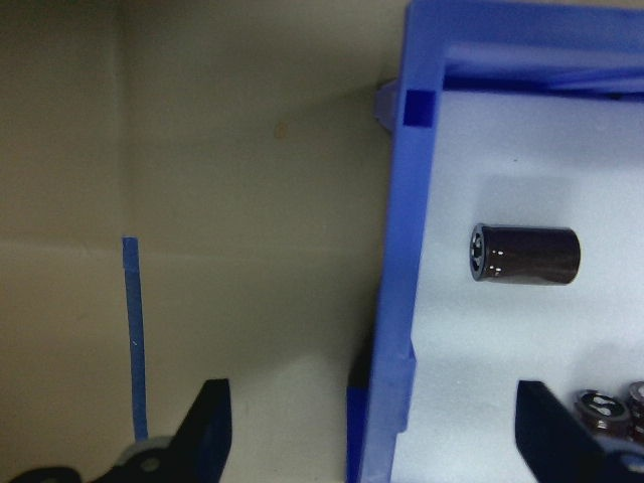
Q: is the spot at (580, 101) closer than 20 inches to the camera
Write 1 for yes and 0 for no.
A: 1
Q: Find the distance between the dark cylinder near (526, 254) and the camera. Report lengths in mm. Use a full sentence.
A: In camera coordinates, the dark cylinder near (526, 254) has a depth of 228 millimeters.
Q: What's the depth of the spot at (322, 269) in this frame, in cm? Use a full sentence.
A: The range from the camera to the spot at (322, 269) is 26.8 centimeters.
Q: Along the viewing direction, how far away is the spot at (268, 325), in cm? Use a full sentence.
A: The depth of the spot at (268, 325) is 27.9 centimeters.
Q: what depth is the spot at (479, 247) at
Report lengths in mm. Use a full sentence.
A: The camera is separated from the spot at (479, 247) by 239 millimeters.
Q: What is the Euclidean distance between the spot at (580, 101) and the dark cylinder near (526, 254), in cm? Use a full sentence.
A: The estimated distance from the dark cylinder near (526, 254) to the spot at (580, 101) is 8.5 centimeters.
